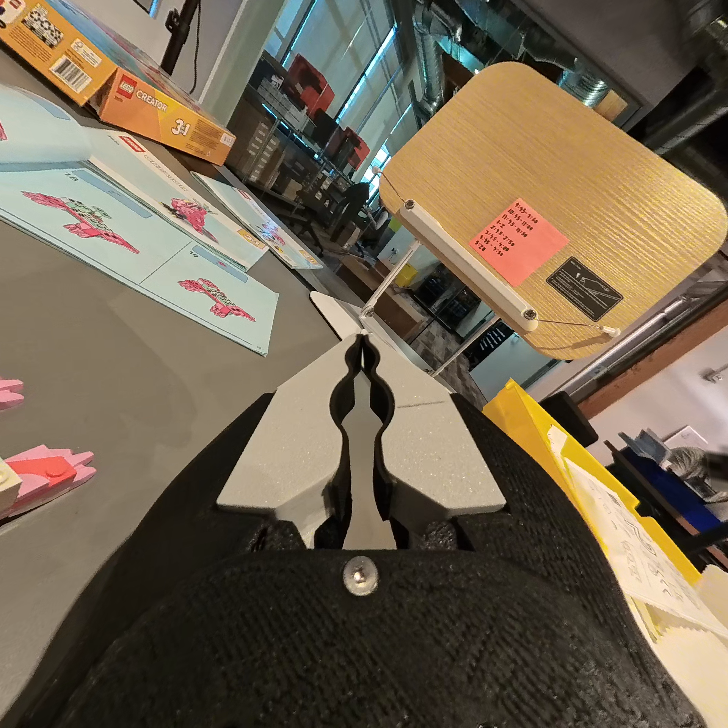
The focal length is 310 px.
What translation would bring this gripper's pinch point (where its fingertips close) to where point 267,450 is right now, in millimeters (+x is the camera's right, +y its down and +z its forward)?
(-24, 35, -76)

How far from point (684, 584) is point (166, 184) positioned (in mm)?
590

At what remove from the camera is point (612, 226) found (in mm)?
336

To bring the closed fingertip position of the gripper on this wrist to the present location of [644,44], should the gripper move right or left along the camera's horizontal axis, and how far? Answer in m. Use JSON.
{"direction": "right", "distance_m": 1.742}

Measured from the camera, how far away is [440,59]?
428.9 centimetres

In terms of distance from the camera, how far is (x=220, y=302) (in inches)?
10.09

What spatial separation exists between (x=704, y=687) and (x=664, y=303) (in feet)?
14.764

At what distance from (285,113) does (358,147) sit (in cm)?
200.6

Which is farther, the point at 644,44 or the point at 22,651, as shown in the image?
the point at 644,44

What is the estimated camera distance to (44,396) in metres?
0.125

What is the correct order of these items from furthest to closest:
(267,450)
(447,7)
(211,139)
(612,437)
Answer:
1. (612,437)
2. (447,7)
3. (211,139)
4. (267,450)

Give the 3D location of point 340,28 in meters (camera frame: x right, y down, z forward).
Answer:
(-0.289, -4.096, 3.731)

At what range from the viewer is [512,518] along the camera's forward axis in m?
0.062

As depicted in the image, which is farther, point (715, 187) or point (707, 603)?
point (715, 187)

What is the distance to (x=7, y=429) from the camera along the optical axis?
10.9cm

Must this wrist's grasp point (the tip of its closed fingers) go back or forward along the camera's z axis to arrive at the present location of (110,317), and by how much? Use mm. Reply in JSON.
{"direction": "forward", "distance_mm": 20}

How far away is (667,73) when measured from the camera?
190.1cm

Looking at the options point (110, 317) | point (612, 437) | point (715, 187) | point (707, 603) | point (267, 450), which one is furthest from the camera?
point (612, 437)

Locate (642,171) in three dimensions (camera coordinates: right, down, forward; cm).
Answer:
(30.3, -20.9, 33.3)

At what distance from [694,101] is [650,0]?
66.7 centimetres

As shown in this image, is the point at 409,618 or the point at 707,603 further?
the point at 707,603

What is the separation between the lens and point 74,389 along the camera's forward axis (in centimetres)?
13.4

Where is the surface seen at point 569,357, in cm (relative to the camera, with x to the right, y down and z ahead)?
(22.4, -0.7, 33.3)

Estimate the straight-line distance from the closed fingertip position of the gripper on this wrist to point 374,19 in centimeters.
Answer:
588.2

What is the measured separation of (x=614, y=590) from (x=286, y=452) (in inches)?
2.72

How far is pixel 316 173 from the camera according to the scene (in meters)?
4.217

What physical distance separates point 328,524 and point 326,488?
12.0 cm
